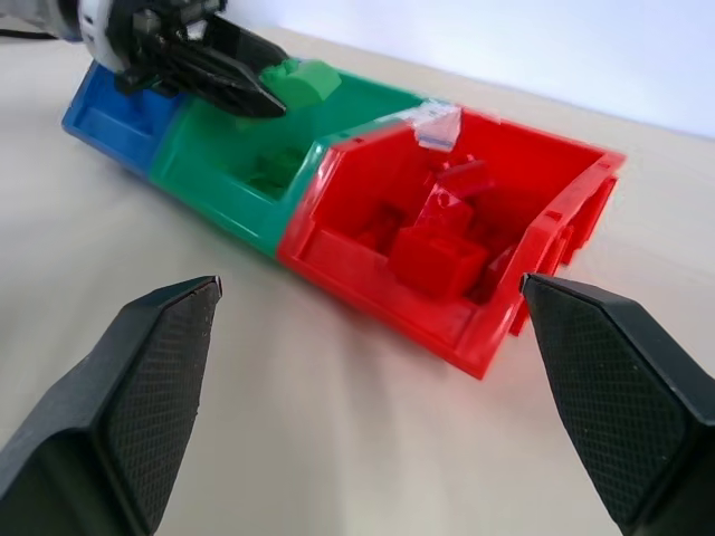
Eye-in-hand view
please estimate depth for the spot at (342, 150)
22.8 centimetres
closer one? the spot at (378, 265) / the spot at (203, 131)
The spot at (378, 265)
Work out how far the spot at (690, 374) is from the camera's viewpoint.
6.2 centimetres
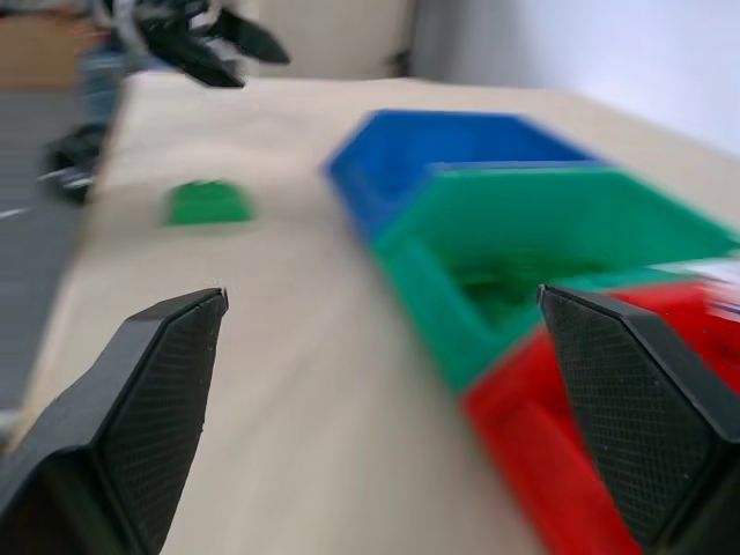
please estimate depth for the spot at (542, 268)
29.4 centimetres
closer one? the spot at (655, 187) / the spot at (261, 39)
The spot at (655, 187)
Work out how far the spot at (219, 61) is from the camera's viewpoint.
32.6 centimetres
